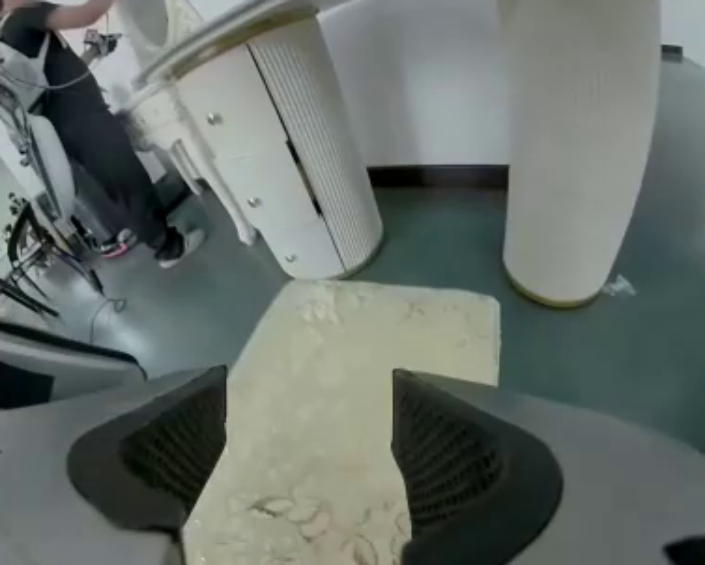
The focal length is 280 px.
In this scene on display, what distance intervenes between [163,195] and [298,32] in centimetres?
183.5

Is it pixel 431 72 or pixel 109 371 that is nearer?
pixel 109 371

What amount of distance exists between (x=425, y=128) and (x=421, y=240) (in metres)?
0.416

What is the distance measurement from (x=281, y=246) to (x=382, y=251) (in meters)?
0.344

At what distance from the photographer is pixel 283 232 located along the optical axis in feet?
2.488

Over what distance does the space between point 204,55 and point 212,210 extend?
4.422 ft

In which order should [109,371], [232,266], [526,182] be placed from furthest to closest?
[232,266], [526,182], [109,371]

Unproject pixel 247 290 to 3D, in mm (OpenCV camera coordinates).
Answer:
(-397, 39, 1032)

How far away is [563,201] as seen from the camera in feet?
1.610

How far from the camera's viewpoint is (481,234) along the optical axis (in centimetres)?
88.1

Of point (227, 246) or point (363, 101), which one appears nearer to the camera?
point (363, 101)

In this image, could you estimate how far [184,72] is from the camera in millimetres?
440

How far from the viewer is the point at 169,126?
0.847 meters

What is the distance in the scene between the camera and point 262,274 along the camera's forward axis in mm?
1072

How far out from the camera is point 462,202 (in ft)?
3.272

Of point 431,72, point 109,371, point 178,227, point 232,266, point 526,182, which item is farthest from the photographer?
point 178,227

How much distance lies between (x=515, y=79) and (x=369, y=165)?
0.772m

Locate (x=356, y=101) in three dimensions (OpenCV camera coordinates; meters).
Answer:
(0.031, -0.674, 0.932)

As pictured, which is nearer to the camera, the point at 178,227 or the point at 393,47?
the point at 393,47

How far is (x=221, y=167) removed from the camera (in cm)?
63.7

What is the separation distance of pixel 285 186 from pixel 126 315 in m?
1.179

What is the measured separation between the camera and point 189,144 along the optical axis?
886mm

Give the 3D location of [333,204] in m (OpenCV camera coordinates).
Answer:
(-0.047, -0.206, 0.728)
